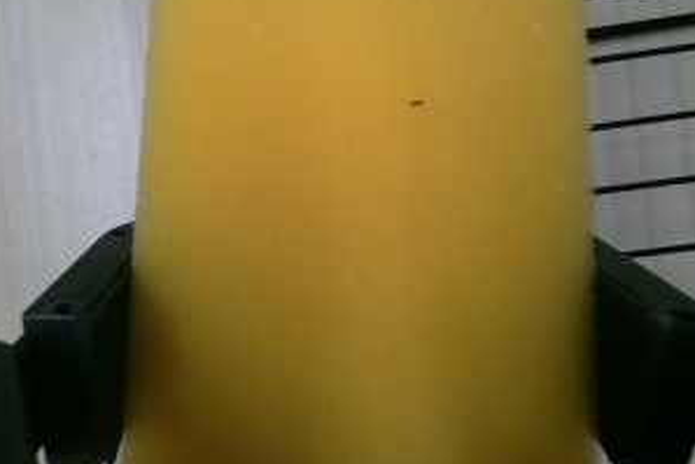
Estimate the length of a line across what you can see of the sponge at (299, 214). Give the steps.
Actual size ~ 7.1 cm
Edge pixels: (136, 214), (588, 214)
Apparent size = 588 - 136 = 452 px
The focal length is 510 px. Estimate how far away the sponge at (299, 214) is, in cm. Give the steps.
Depth = focal length * actual size / apparent size = 510 * 7.1 / 452 = 8.0 cm
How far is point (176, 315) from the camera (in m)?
0.077
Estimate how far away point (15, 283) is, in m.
0.178
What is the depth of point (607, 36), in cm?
16.8
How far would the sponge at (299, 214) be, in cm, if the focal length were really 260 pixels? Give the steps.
Depth = focal length * actual size / apparent size = 260 * 7.1 / 452 = 4.1 cm
